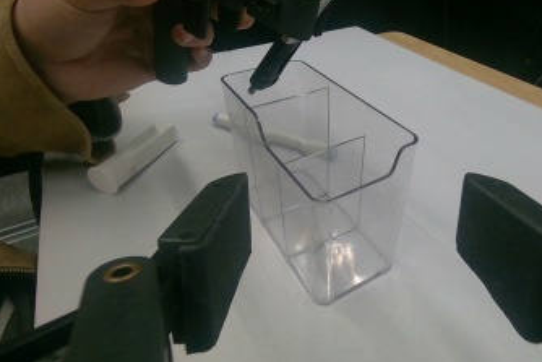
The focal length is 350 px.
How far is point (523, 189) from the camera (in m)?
0.300
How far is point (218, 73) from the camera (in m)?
0.490
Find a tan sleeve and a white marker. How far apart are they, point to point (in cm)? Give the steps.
Tan sleeve: at (25, 122), depth ≈ 24.9 cm
White marker: at (109, 176), depth ≈ 28.2 cm
Offset across the image ≈ 5.6 cm
Depth offset = 28.2 − 24.9 = 3.3 cm
Total distance = √(offset across the image² + depth offset²) = √(5.6² + 3.3²) = 6.5 cm
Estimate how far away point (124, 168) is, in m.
0.295
